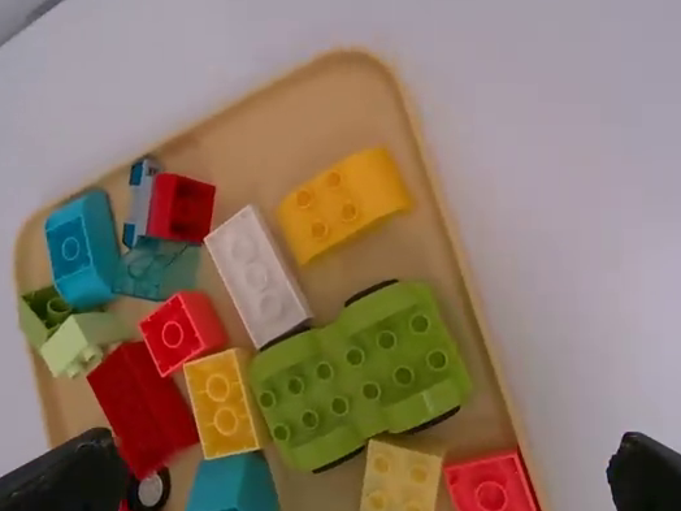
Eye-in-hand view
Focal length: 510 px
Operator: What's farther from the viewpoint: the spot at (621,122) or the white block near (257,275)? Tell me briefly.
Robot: Probably the white block near (257,275).
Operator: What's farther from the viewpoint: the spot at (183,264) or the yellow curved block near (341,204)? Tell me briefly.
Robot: Probably the spot at (183,264).
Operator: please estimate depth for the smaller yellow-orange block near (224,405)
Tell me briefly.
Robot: About 9.5 inches.
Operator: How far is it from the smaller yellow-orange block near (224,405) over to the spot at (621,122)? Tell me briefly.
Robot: Roughly 8.5 inches.
